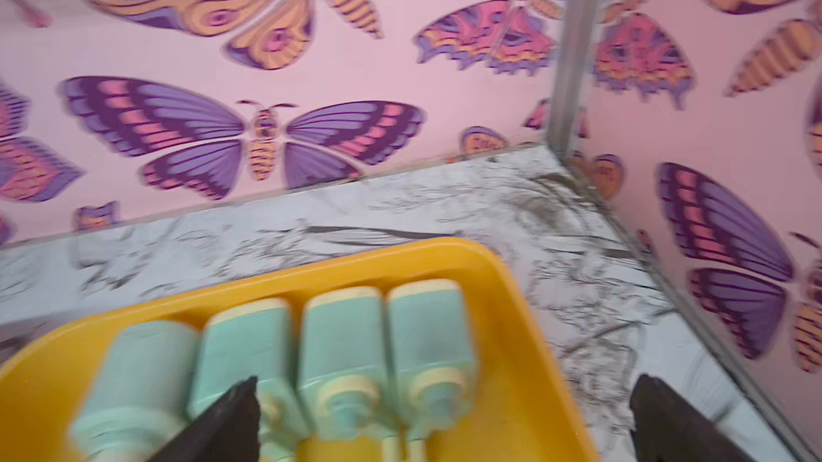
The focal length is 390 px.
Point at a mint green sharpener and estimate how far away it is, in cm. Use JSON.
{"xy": [426, 307], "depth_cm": 26.5}
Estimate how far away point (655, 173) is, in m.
0.426
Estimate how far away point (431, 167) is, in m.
0.540
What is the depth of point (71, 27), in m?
0.367
